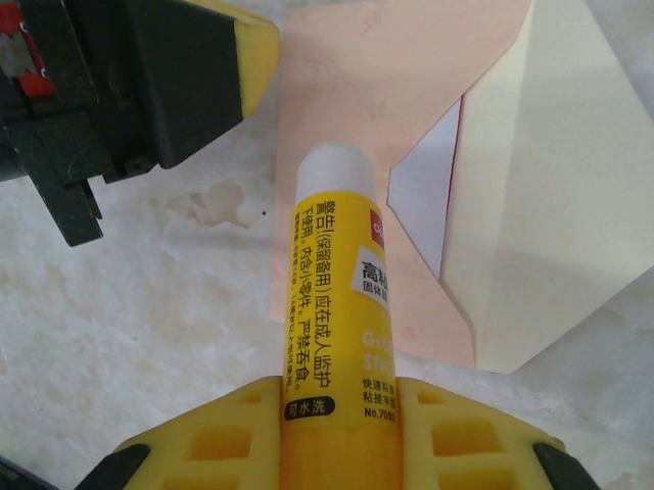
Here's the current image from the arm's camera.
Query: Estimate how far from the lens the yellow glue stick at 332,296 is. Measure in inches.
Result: 3.2 inches
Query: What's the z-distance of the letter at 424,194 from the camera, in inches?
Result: 7.1 inches
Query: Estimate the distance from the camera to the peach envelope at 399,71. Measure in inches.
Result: 7.0 inches
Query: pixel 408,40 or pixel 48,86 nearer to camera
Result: pixel 48,86
